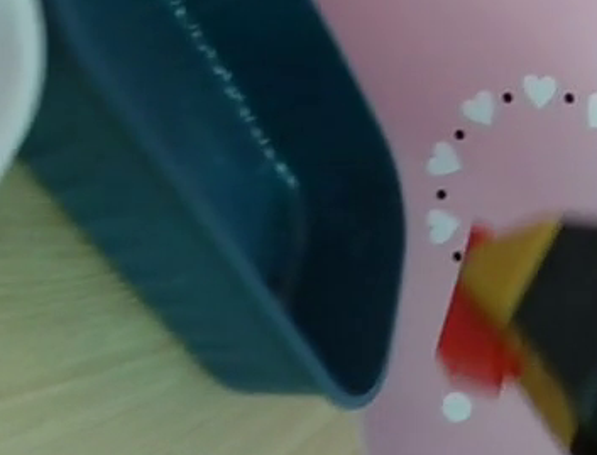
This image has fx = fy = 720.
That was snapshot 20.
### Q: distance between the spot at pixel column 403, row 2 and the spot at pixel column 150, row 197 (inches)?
13.2

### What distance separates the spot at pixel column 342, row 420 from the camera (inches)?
16.5

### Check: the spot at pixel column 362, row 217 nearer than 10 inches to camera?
no

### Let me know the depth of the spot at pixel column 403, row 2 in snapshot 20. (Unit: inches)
19.3

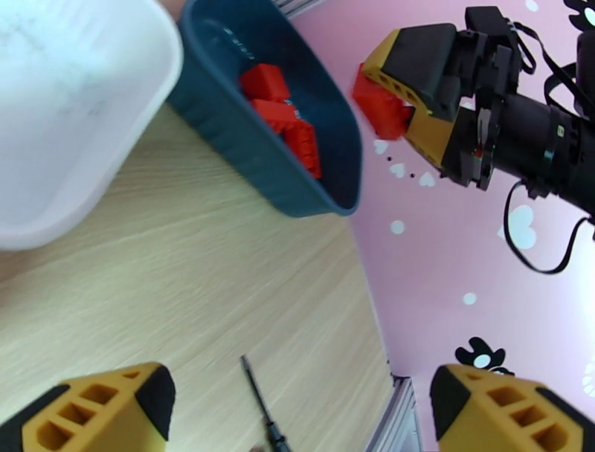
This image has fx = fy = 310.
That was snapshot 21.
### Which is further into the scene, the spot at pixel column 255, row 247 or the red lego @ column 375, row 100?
spot at pixel column 255, row 247

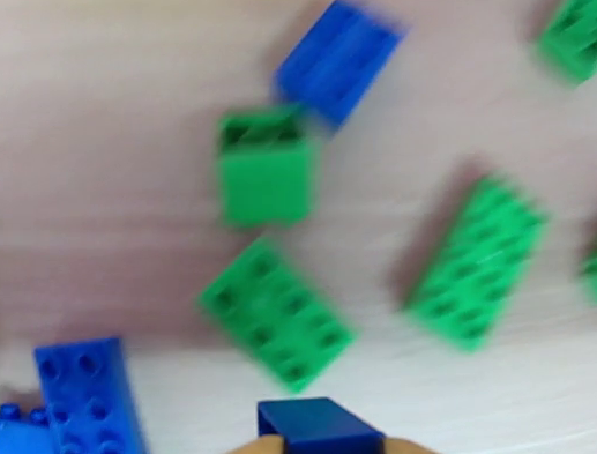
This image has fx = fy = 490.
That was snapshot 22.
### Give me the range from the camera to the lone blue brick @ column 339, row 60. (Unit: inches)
6.9

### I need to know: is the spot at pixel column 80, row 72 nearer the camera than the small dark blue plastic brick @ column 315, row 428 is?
no

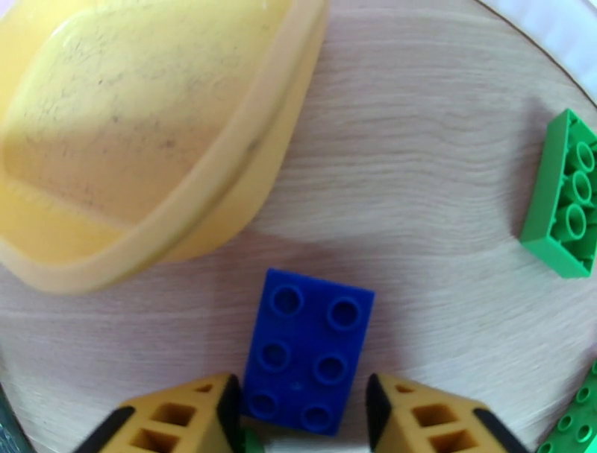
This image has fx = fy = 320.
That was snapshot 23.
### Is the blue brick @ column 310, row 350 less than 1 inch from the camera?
no

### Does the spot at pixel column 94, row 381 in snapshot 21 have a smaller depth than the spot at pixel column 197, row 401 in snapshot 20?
yes

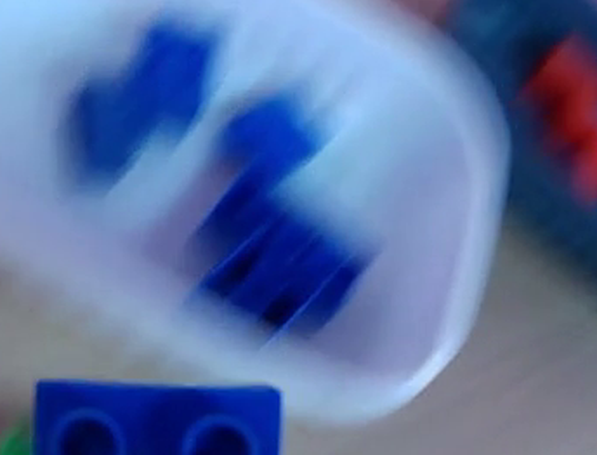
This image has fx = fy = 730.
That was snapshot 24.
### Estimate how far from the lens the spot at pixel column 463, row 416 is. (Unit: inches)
12.6

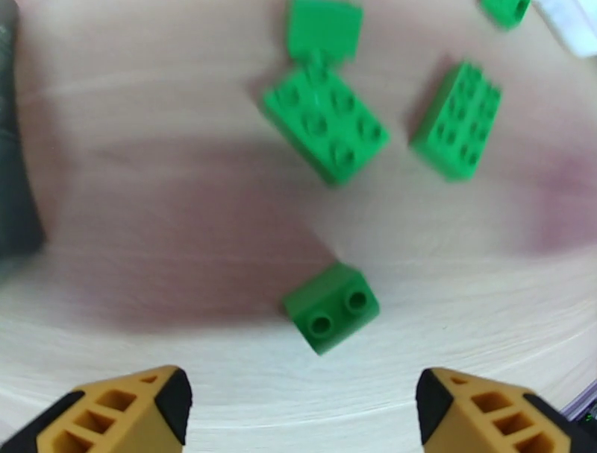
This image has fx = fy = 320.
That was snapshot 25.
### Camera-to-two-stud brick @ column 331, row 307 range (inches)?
4.4

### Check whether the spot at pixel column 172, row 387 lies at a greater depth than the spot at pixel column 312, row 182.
no

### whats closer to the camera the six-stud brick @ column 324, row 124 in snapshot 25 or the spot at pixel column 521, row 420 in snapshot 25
spot at pixel column 521, row 420 in snapshot 25

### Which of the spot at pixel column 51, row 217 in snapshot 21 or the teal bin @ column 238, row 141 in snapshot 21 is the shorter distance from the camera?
spot at pixel column 51, row 217 in snapshot 21

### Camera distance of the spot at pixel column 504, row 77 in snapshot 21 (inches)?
5.0

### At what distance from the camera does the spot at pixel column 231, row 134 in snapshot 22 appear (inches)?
6.8

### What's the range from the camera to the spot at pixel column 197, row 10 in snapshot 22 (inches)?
7.6

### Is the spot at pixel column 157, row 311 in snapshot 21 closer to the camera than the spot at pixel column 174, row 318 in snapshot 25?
no

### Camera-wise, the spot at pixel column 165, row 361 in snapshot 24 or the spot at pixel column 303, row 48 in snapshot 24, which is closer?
spot at pixel column 165, row 361 in snapshot 24

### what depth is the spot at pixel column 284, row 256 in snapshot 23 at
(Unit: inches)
4.2

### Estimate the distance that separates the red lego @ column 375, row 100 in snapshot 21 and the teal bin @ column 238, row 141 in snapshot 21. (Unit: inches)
4.1

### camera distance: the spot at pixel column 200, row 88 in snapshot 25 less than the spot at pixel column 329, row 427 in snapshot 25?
yes

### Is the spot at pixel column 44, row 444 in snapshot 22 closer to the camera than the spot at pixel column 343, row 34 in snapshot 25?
no

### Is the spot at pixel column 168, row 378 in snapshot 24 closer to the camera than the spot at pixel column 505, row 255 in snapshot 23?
no

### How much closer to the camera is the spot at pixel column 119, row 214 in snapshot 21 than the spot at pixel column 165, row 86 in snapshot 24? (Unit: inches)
4.4

